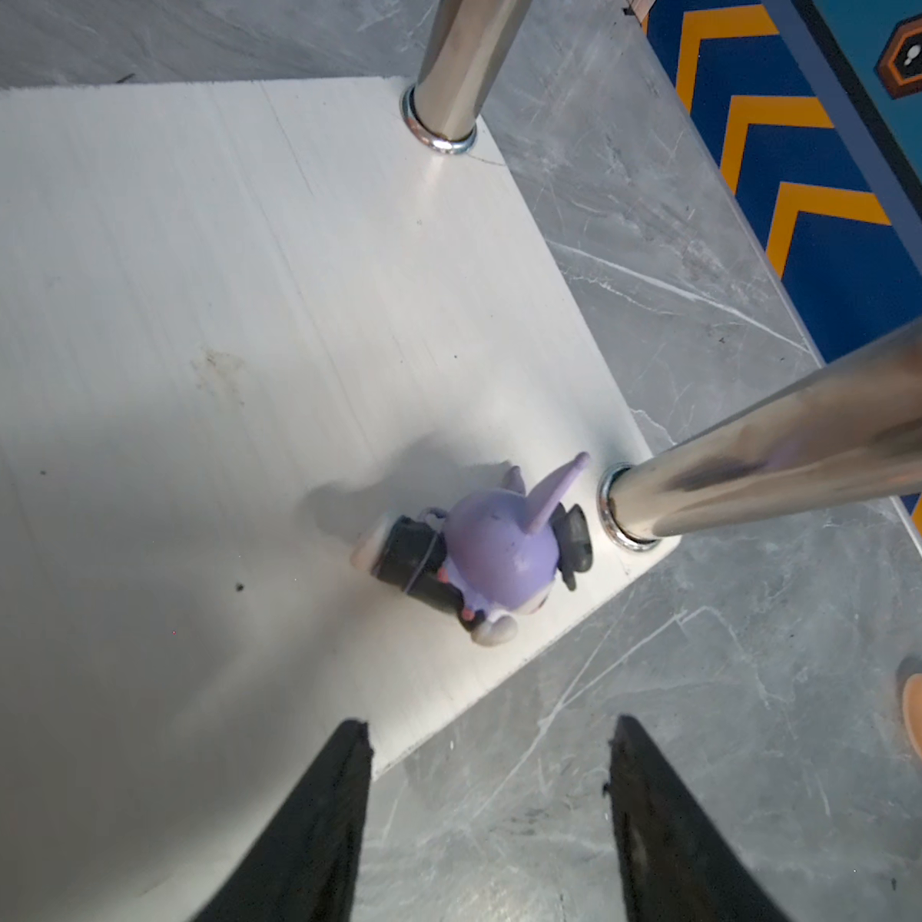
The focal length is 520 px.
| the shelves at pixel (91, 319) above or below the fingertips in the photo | Above. |
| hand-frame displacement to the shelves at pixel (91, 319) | Left by 10.4 cm; up by 5.6 cm; forward by 7.2 cm. |
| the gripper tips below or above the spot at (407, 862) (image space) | Above. |
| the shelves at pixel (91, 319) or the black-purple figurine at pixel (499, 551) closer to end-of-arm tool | The black-purple figurine. |
